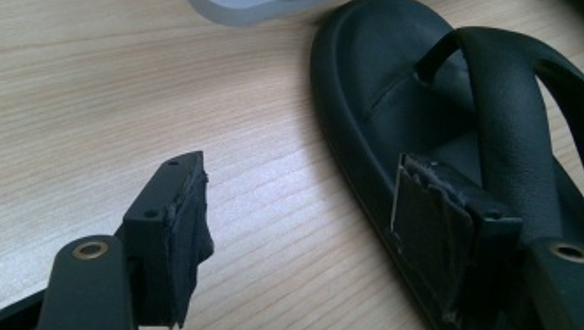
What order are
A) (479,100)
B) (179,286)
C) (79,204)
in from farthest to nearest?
(479,100) > (79,204) > (179,286)

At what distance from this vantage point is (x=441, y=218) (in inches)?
3.37

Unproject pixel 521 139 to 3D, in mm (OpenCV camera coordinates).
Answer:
(87, -10, 151)

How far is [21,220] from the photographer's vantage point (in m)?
0.13

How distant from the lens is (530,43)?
0.18 metres

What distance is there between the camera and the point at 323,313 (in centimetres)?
15.4

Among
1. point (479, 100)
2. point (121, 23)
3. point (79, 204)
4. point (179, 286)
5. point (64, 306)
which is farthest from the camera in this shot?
point (121, 23)

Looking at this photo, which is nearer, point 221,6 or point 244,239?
point 244,239

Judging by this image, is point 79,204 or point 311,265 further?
point 311,265

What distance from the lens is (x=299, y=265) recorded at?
159mm

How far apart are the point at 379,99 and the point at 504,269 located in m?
0.13

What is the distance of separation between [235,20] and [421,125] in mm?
111

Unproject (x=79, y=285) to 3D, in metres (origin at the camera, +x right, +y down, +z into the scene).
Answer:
(-0.034, 0.019, 0.058)

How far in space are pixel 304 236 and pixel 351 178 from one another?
3.3 cm

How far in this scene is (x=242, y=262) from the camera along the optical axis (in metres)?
0.15

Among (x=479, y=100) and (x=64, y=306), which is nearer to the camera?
(x=64, y=306)

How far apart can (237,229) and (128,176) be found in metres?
0.05

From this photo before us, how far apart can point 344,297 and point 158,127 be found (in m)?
0.11

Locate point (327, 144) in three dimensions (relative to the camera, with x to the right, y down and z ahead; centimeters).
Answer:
(1.7, -1.0, 19.1)

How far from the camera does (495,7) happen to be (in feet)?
0.97

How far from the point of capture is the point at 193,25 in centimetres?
19.6

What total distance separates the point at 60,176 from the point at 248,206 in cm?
7.6

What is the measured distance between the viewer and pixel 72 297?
0.06 m
